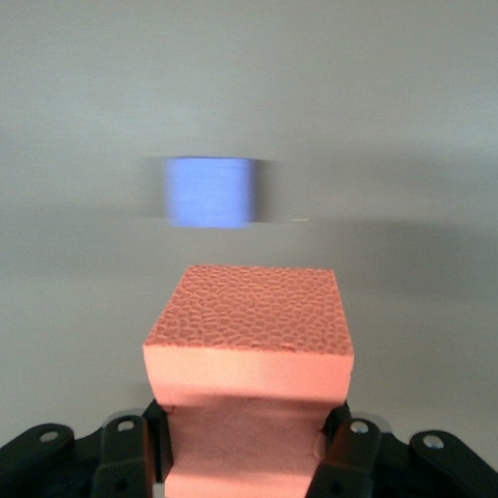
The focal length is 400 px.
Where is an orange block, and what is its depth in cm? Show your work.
Location: (248, 350)
Opposite edges: (150, 381), (349, 381)
Size in pixels = 349 - 150 = 199 px
Real size ≈ 5.8 cm
Depth = focal length * real size / size in pixels = 400 * 5.8 / 199 = 11.7 cm
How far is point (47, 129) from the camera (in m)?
0.382
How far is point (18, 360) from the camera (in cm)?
45.2
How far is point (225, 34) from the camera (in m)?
0.355
